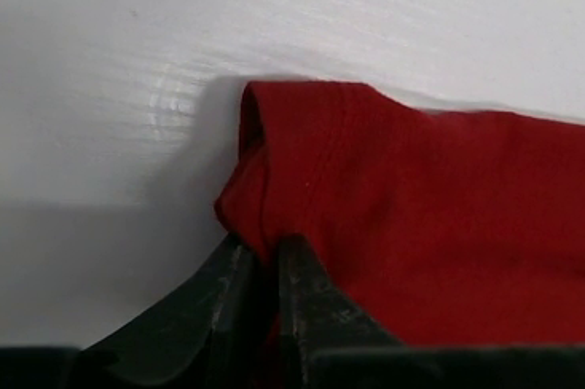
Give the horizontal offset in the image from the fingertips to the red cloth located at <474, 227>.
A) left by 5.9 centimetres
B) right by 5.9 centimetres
B
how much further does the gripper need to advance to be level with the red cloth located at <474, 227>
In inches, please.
0.9 inches.
